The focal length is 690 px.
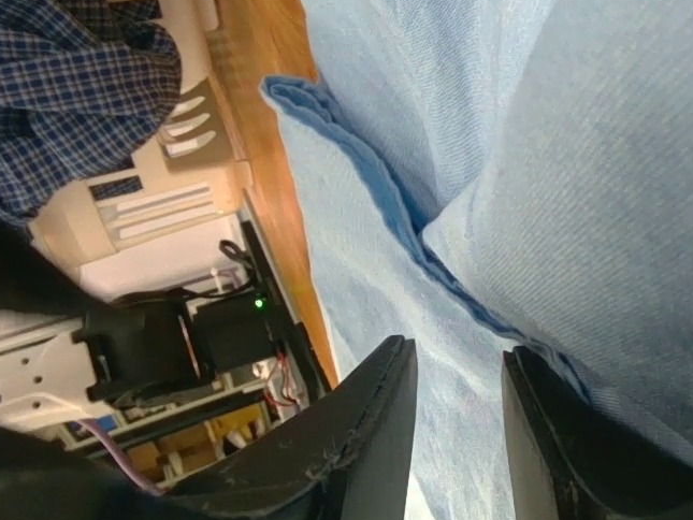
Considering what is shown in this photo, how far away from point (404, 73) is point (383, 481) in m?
0.090

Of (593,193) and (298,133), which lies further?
(298,133)

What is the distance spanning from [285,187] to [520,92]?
0.311m

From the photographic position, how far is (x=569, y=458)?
0.080 meters

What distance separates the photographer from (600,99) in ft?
0.315

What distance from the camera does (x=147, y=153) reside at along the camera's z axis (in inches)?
19.59

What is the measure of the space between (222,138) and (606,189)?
0.456 m

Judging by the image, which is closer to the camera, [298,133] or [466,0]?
[466,0]

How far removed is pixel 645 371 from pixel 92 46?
0.999ft

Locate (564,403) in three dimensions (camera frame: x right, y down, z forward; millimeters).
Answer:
(33, 22, 100)

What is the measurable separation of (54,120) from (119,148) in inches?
1.17

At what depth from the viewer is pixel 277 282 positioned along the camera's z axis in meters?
0.582

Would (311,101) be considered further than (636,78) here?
Yes

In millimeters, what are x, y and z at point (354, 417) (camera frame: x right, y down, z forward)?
(1, 22, 99)

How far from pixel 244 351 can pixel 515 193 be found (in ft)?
1.618

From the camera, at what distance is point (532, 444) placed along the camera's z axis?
0.090 m

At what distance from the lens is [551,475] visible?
0.248ft

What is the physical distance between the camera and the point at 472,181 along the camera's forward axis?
135mm

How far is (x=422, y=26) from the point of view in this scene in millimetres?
135

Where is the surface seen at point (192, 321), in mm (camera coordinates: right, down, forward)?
(-122, 51, 596)

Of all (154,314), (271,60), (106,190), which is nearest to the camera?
(271,60)

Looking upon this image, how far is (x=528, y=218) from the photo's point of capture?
0.118 m

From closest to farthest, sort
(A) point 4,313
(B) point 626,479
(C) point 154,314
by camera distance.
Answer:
(B) point 626,479
(A) point 4,313
(C) point 154,314
